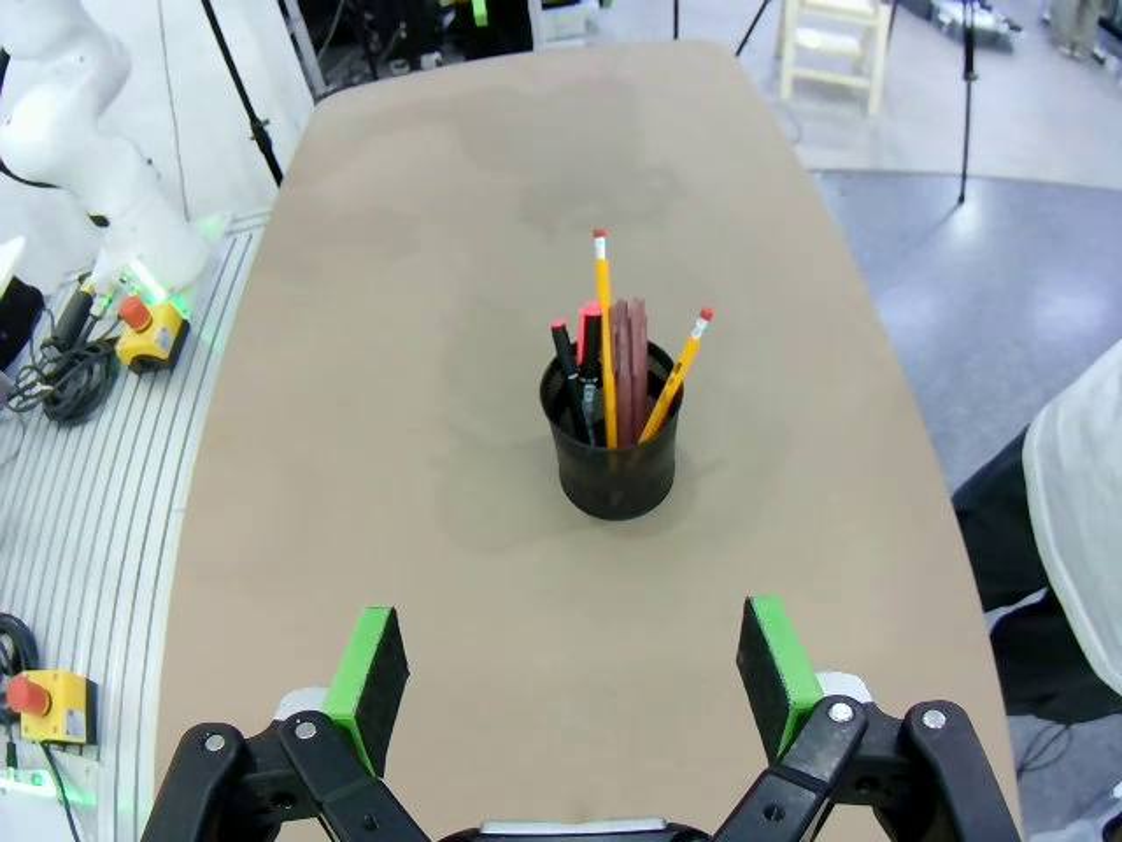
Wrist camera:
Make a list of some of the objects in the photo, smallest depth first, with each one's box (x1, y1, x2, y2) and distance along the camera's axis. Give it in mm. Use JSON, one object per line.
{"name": "yellow pencil", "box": [640, 307, 714, 444], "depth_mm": 350}
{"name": "yellow pencil", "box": [594, 228, 619, 449], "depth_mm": 362}
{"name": "black pen", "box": [550, 319, 593, 444], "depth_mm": 382}
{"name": "black pen", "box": [580, 303, 601, 432], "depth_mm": 387}
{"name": "black pen cup", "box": [540, 342, 684, 521], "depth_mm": 389}
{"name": "black tripod", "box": [202, 0, 284, 186], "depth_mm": 977}

